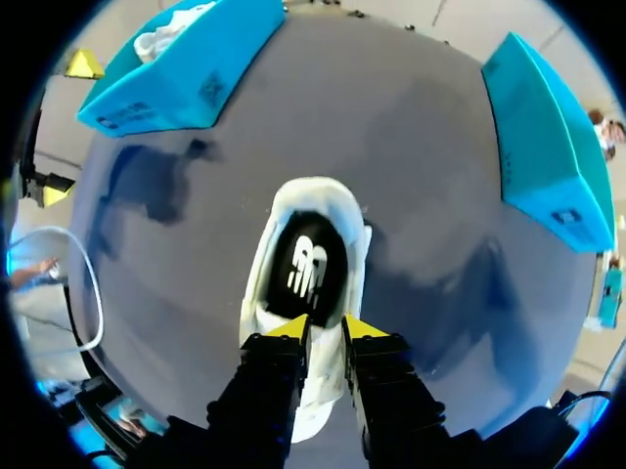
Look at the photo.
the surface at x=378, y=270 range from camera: 21.0 cm
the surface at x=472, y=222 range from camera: 20.9 cm
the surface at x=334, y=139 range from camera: 21.4 cm
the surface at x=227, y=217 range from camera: 21.4 cm
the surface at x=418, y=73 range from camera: 21.4 cm
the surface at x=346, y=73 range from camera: 21.6 cm
